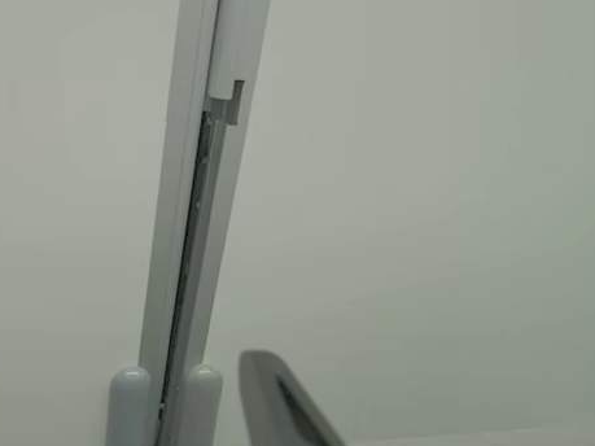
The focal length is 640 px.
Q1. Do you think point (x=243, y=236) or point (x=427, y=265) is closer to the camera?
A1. Point (x=243, y=236)

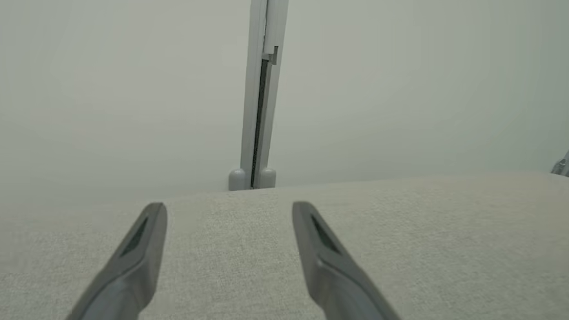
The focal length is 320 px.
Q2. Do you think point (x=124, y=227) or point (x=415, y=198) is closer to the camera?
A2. Point (x=124, y=227)

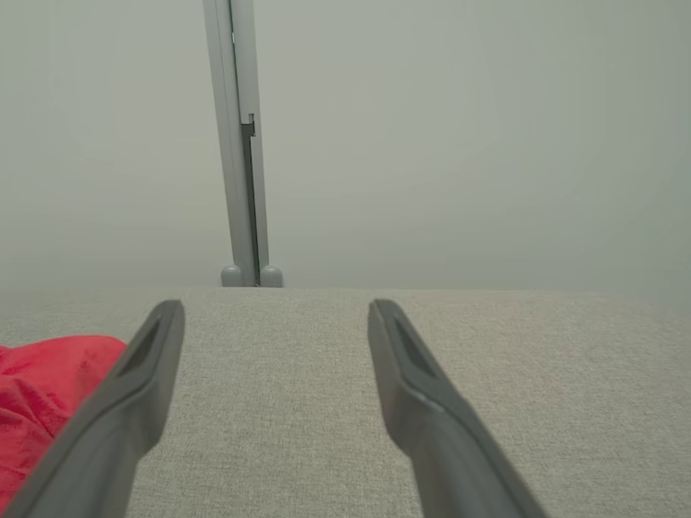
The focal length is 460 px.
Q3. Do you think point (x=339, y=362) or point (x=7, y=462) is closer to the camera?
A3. Point (x=7, y=462)

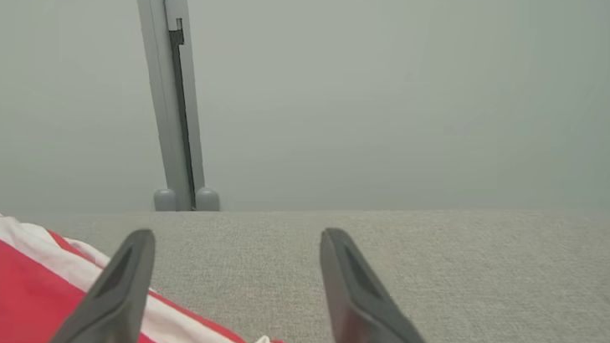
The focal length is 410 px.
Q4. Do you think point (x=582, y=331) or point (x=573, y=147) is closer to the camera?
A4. Point (x=582, y=331)

